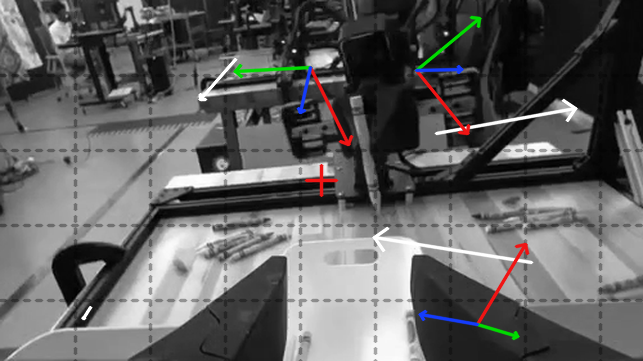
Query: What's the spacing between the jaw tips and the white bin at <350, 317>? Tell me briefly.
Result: That's about 0.356 meters.
